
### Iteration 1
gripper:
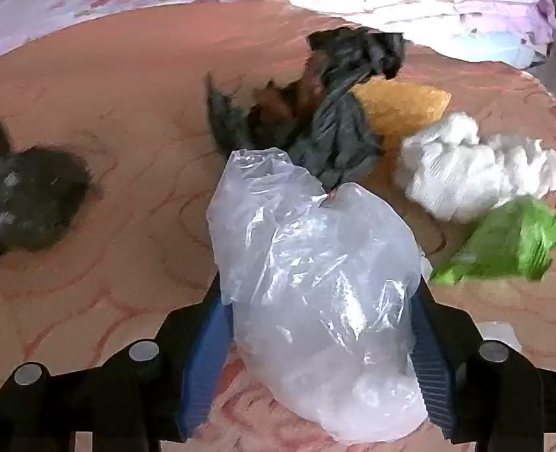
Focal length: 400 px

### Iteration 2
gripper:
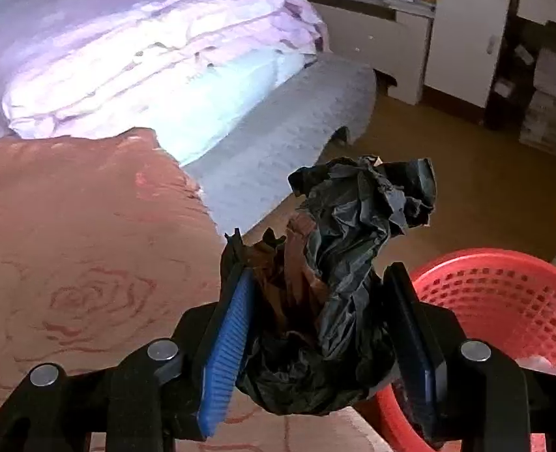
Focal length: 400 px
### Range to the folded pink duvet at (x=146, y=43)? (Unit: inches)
29.2 inches.

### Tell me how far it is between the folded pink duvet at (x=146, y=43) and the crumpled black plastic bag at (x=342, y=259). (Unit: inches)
31.6 inches.

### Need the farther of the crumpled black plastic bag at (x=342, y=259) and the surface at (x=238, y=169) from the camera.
The surface at (x=238, y=169).

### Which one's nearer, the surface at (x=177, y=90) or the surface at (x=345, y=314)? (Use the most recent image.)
The surface at (x=345, y=314).

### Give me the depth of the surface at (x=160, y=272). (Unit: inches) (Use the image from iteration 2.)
10.1 inches.

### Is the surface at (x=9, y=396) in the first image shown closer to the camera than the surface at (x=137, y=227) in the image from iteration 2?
Yes.

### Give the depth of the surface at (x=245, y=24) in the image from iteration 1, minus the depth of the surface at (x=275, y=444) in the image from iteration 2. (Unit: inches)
6.7 inches.

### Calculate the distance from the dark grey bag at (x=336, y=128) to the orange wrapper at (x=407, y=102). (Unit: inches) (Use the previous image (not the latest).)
3.3 inches.

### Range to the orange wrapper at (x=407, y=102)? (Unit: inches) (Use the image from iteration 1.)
8.5 inches.

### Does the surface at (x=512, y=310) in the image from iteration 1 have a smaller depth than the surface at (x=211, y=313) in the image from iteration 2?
No.

